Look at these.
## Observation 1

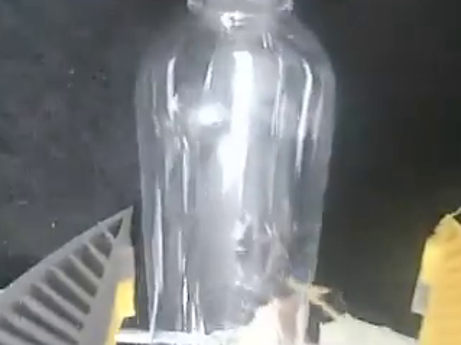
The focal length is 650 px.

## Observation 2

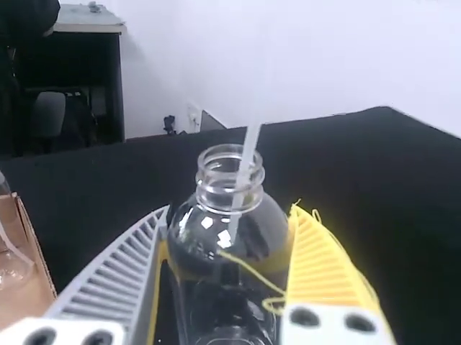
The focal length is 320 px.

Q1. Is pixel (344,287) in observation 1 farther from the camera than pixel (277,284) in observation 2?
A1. yes

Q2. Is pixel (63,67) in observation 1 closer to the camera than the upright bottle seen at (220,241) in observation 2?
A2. no

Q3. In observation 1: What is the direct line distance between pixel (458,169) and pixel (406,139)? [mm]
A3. around 18 mm

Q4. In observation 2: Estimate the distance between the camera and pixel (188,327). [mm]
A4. around 121 mm

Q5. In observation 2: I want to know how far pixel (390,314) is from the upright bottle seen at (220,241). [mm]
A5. around 277 mm

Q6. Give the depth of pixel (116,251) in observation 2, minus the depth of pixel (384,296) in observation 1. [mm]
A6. -107 mm

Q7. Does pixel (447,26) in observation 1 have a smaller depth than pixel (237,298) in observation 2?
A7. no

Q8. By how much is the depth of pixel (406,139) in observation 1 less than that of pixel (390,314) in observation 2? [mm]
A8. 126 mm

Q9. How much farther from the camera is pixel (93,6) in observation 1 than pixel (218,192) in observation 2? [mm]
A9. 56 mm

